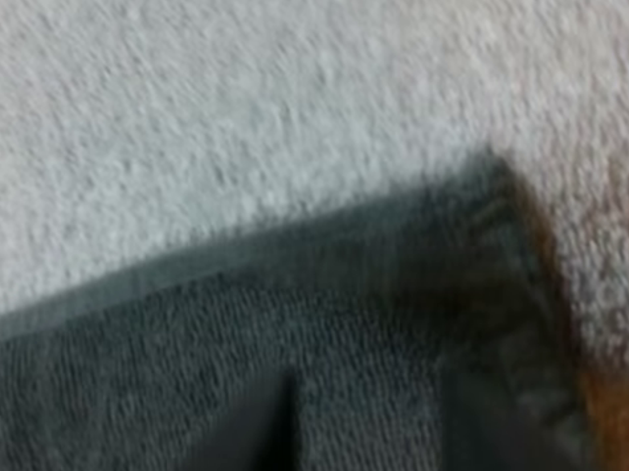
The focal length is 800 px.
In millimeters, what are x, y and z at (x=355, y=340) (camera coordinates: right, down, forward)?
(7, 19, 145)

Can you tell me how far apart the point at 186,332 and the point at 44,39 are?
10.1cm

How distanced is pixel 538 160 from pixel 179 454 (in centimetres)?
11.6

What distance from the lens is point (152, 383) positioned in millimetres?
210

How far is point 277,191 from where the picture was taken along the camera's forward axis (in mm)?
195

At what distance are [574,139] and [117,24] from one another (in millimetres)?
126

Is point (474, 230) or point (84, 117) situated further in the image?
point (84, 117)

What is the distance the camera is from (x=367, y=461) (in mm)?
178

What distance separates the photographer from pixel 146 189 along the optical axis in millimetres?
215

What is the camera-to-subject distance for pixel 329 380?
0.155 meters

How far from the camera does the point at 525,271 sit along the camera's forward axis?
14.7 cm

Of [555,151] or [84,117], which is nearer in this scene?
[555,151]

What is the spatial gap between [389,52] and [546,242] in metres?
0.054

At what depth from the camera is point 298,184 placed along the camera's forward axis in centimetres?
19.2

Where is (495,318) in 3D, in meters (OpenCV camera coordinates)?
(0.030, 0.014, 0.135)

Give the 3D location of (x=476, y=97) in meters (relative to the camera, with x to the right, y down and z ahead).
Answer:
(0.034, -0.029, 0.169)

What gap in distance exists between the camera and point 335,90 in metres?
0.186

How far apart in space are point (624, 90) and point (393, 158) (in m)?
0.049

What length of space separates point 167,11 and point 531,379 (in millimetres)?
135

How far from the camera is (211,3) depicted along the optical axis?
20.3 cm

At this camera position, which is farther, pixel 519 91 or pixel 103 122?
pixel 103 122
